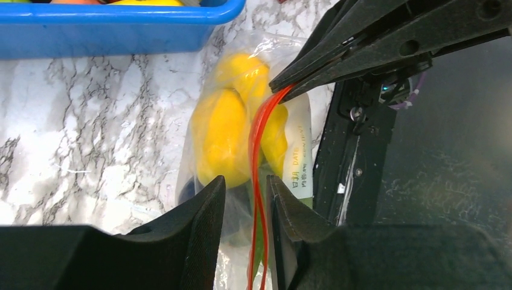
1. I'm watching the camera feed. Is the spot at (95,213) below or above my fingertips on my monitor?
Below
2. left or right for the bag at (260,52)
Right
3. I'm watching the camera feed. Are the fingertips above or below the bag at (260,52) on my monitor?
Below
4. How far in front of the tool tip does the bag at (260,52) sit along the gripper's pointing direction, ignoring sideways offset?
Roughly 11.6 centimetres
